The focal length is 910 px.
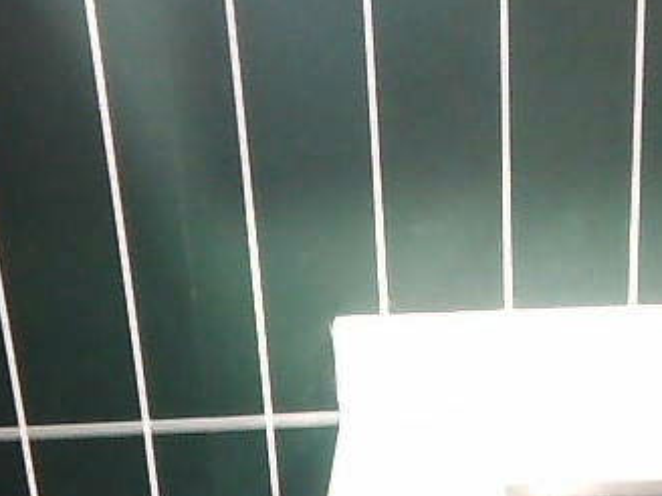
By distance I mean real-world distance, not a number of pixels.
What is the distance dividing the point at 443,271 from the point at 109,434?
0.771 feet

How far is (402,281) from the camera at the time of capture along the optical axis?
555 millimetres

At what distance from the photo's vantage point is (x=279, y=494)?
0.593 metres

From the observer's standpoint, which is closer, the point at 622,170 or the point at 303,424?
the point at 622,170

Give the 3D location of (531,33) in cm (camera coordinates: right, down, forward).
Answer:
(11.3, -12.1, 51.8)

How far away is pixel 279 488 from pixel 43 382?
162mm

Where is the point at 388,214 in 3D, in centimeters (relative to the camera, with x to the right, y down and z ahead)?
(3.4, -2.0, 54.7)

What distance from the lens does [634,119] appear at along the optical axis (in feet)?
1.716

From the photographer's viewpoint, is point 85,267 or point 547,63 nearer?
point 547,63

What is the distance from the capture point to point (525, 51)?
52.0cm

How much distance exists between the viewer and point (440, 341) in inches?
21.83

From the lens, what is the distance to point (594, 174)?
53.2 centimetres

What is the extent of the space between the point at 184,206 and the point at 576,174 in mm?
232

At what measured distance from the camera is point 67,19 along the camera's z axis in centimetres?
53.8

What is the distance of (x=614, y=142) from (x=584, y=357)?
0.131 meters

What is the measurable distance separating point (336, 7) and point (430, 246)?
0.484 feet

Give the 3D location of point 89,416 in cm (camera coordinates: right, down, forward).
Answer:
(-15.1, 10.7, 58.9)

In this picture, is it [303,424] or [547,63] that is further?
[303,424]

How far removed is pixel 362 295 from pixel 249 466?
136 millimetres

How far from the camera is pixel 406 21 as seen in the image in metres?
0.522

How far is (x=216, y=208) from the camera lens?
0.554 m
